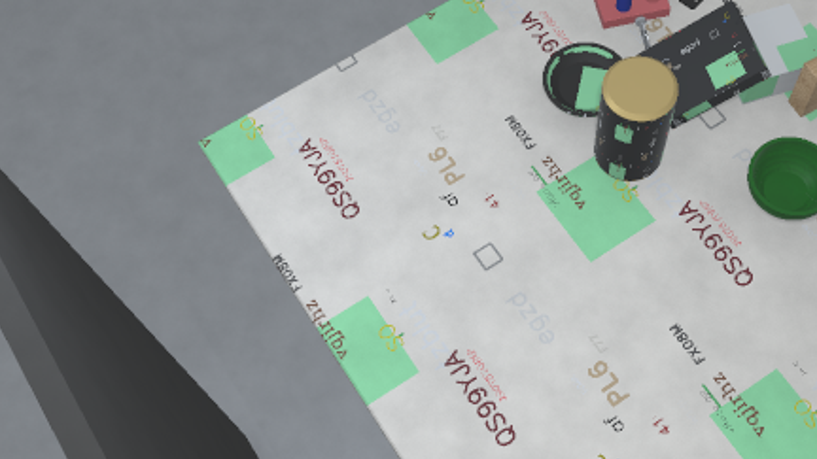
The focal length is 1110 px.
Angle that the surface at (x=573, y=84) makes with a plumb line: 90°
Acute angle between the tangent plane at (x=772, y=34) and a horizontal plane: 0°
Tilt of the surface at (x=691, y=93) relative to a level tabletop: 28°
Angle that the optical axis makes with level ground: 65°
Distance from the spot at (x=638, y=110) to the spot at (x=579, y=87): 0.159 m
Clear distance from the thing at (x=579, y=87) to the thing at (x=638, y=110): 0.009 m
